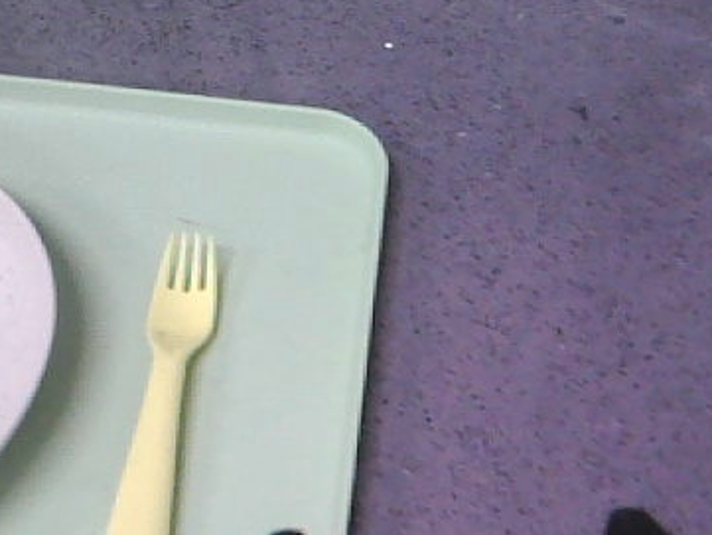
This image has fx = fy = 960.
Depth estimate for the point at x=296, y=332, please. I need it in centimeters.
I'd say 38.9 centimeters.

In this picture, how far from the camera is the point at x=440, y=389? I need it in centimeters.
It's about 37.4 centimeters away.

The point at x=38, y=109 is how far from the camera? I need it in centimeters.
The depth is 46.1 centimeters.

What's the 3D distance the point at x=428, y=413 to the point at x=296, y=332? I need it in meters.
Approximately 0.063 meters.

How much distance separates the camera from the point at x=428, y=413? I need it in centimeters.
It's about 36.8 centimeters away.

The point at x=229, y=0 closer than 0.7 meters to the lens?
Yep

